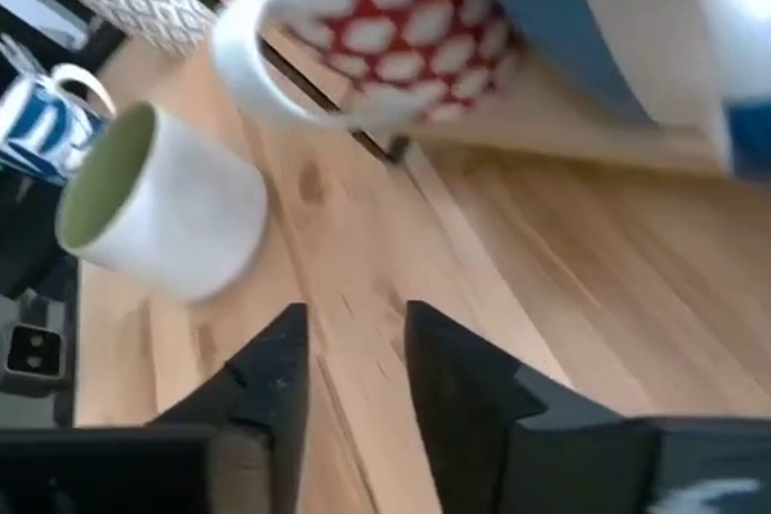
> From the camera's view, which side of the red-patterned mug at pixel <400, 20> should I push, right or left, to slide it toward the blue mug at pixel <42, 130>?
right
> If the camera were focused on the red-patterned mug at pixel <400, 20>, would switching to the blue mug at pixel <42, 130> mean focusing farther away?
yes
> Reading this image like a line of English text, which would you reach first, the red-patterned mug at pixel <400, 20> or the blue mug at pixel <42, 130>?
the blue mug
> If the two objects were slid sideways until they lined up along the camera's line of sight, which would be blocked from view, the blue mug at pixel <42, 130> or the red-patterned mug at pixel <400, 20>?
the blue mug
